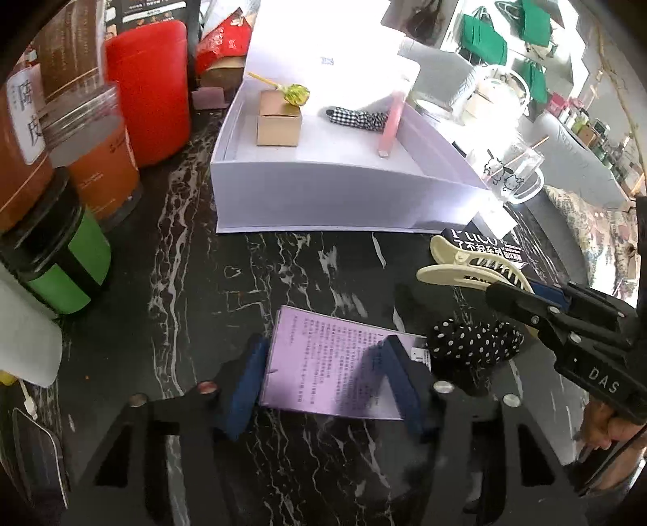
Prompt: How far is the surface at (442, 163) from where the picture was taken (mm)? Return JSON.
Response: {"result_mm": 226}

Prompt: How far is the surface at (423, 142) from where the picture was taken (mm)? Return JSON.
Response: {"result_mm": 253}

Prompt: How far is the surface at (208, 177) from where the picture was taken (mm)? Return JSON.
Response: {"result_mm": 197}

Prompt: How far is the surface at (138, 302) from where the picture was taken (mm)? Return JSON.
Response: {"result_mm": 126}

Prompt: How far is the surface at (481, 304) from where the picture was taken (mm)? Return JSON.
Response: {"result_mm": 177}

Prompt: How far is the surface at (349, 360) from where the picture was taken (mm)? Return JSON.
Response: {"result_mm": 112}

